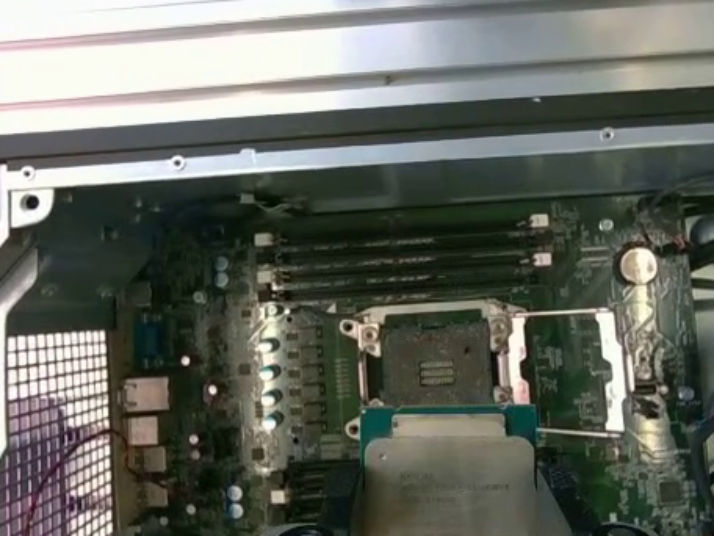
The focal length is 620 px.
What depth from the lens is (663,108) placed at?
188mm

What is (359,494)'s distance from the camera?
15.2cm

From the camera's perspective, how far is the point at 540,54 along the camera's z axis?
1.189ft

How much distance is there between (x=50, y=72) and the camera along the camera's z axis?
390mm

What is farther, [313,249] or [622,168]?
[313,249]

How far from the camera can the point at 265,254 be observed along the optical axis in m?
0.34

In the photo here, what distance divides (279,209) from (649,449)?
237 mm

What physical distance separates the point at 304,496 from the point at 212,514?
5.5cm

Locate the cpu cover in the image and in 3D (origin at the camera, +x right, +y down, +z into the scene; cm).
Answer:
(572, 361), at (11.7, 5.1, 33.1)

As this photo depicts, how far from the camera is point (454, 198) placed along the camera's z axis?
12.94 inches

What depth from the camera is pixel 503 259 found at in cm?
33.5

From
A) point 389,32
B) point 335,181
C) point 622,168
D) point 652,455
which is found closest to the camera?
point 622,168

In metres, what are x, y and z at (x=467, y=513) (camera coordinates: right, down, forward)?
(0.028, 0.063, 0.158)

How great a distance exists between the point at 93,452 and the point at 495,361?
202mm

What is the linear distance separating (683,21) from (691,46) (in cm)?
1.7

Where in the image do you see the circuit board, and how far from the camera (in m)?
[198, 342], 0.353 m

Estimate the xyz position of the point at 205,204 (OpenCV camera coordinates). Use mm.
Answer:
(-74, -31, 312)

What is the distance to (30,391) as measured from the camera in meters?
0.26

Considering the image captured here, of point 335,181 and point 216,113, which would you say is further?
point 216,113
